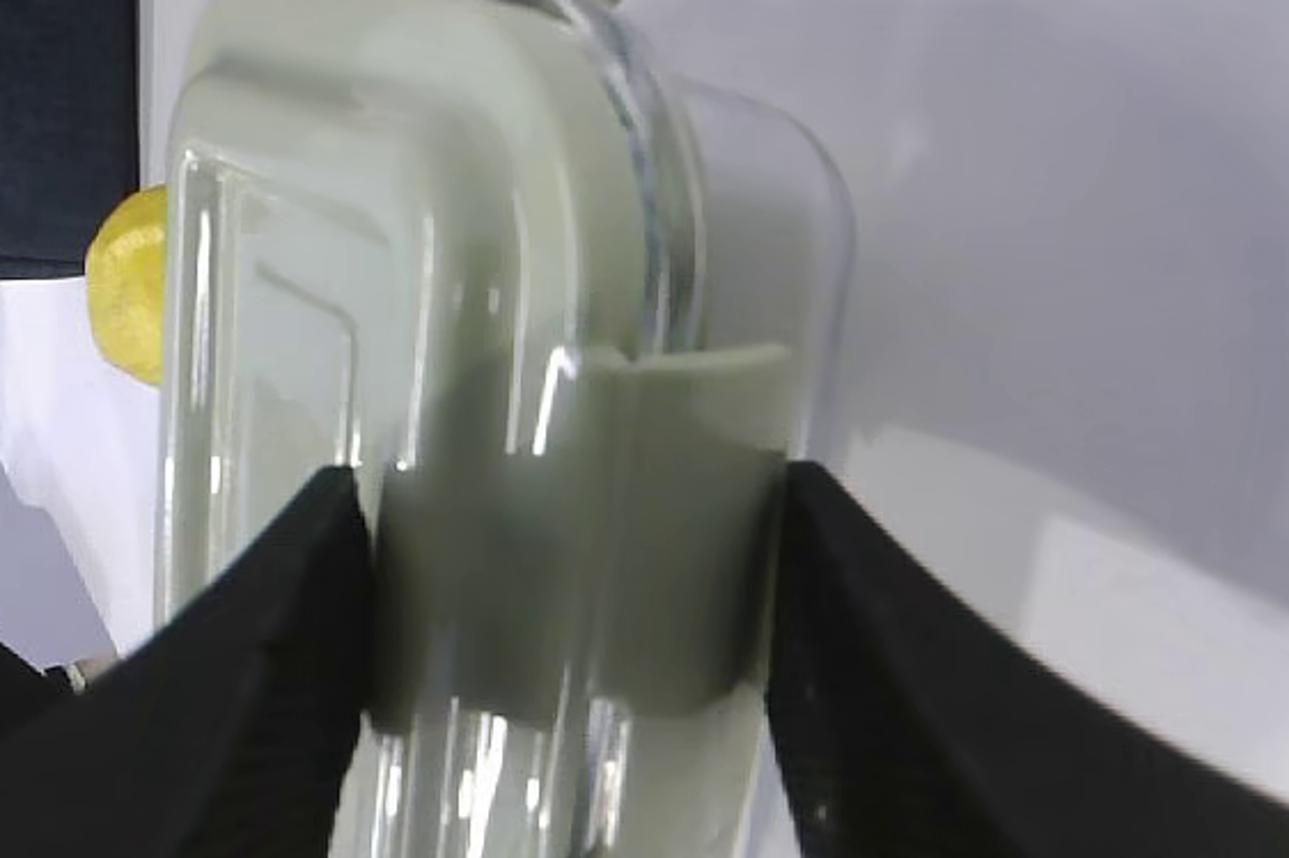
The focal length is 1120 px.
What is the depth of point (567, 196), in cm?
9.6
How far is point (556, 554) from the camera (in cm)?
10.2
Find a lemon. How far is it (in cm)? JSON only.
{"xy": [129, 248], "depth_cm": 23.5}
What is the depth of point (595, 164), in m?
0.10
